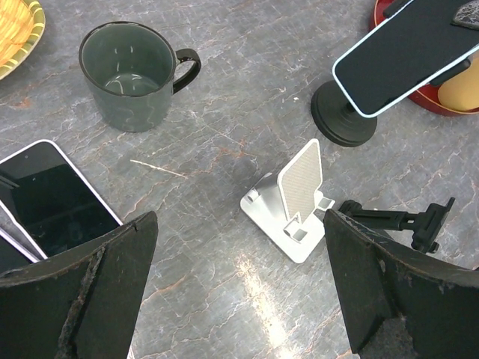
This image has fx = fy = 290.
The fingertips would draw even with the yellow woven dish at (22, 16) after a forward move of 0.28 m.
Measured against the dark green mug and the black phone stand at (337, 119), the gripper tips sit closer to the dark green mug.
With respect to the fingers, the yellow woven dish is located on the left.
